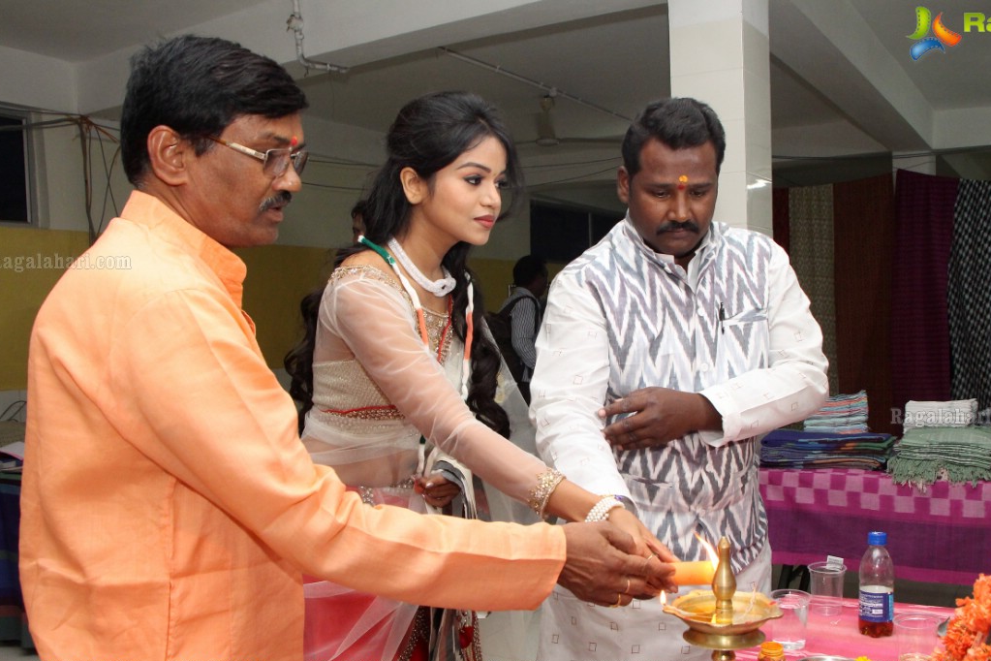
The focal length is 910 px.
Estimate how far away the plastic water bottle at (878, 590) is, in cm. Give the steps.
Edges: (876, 531), (876, 637)
Actual span ≈ 20.6 cm
Apparent span = 637 - 531 = 106 px
Distance from the camera = focal length × actual span / apparent span = 910 × 20.6 / 106 = 176.8 cm
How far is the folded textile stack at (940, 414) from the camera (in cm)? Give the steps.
Edges: (903, 415), (977, 413)
Actual span ≈ 31.5 cm
Apparent span = √((977 - 903)² + (415 - 413)²) = 74 px
Distance from the camera = focal length × actual span / apparent span = 910 × 31.5 / 74 = 387.4 cm
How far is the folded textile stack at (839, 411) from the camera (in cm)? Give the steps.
Edges: (803, 421), (867, 421)
Actual span ≈ 28.2 cm
Apparent span = 867 - 803 = 64 px
Distance from the camera = focal length × actual span / apparent span = 910 × 28.2 / 64 = 401.0 cm
